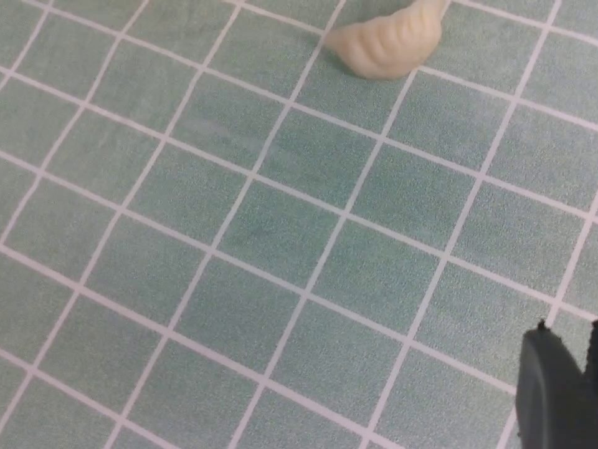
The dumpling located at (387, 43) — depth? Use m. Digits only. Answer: 0.258
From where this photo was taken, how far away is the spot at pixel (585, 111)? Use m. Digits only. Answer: 0.255
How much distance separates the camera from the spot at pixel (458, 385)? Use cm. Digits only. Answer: 23.1
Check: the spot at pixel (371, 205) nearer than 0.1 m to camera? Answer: No
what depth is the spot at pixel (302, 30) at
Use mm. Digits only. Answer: 294
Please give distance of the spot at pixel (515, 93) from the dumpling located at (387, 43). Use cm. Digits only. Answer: 6.6
